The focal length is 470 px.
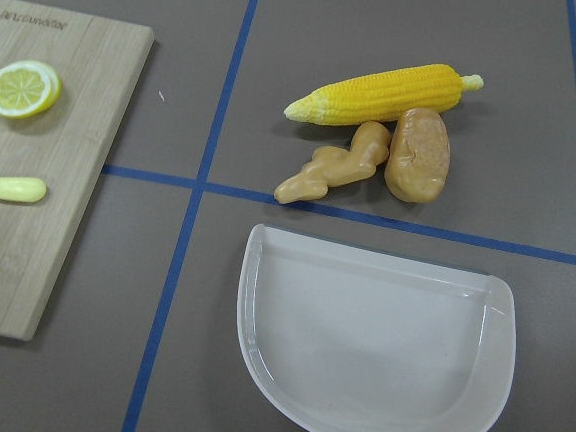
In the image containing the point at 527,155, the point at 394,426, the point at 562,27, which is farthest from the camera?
the point at 562,27

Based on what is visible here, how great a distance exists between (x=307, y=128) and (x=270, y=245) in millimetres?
136

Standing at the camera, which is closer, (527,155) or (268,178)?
(268,178)

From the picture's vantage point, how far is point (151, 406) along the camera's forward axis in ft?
1.21

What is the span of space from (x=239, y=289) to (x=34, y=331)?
16.9cm

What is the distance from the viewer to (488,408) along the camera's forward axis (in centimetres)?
34.7

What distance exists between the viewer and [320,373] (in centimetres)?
38.6

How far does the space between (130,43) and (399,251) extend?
34.8cm

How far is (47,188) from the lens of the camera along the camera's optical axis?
0.42 meters

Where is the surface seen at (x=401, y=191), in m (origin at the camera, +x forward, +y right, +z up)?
(0.431, 0.106, 0.023)

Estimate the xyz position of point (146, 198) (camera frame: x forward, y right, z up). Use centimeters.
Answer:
(43.9, -13.2, 1.6)

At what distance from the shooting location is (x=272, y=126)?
0.48 meters

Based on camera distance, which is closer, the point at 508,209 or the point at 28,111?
the point at 28,111

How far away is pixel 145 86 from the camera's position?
49.0 cm

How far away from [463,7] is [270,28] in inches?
9.64

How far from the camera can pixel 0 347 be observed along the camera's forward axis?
379 millimetres

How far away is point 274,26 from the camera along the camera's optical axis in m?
0.54

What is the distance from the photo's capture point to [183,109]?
482 millimetres

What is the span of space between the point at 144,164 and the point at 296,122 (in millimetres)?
158

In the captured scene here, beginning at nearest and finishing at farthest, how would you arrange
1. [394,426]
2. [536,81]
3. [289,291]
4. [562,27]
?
[394,426] < [289,291] < [536,81] < [562,27]

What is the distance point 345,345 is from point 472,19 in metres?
0.43

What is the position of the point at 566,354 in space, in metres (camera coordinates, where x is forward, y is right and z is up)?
(0.406, 0.247, -0.123)

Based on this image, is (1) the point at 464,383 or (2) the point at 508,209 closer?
(1) the point at 464,383
